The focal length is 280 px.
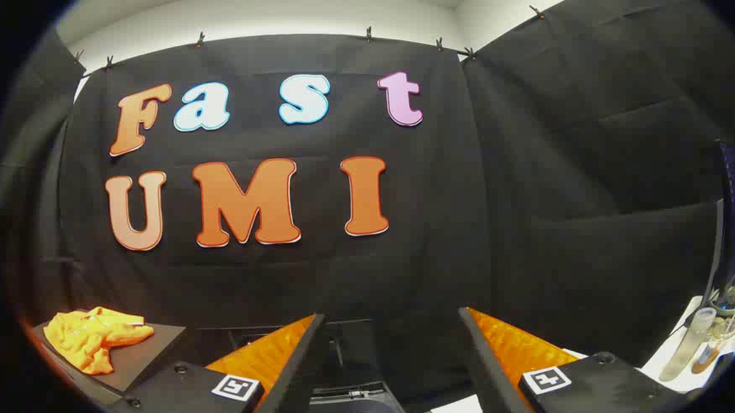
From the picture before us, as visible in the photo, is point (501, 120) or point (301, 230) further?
point (501, 120)

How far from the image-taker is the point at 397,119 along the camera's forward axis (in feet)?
3.966

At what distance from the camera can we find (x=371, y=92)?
119.6cm

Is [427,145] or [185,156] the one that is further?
[427,145]

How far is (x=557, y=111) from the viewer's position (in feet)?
3.086

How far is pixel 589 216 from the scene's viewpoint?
830 millimetres

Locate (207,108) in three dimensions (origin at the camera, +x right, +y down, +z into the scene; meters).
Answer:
(-0.701, -0.483, 0.982)

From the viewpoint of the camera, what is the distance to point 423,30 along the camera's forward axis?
5.118ft

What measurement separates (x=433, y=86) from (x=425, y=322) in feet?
4.440

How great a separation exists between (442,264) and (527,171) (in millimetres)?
632

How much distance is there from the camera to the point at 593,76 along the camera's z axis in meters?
0.730

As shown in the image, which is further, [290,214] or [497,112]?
[497,112]

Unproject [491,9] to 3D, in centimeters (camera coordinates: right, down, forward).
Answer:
(85.4, -165.2, 134.6)

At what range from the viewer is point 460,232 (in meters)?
1.221

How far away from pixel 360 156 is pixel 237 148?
50.4cm

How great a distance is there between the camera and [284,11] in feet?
4.260

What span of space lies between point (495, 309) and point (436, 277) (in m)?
0.437
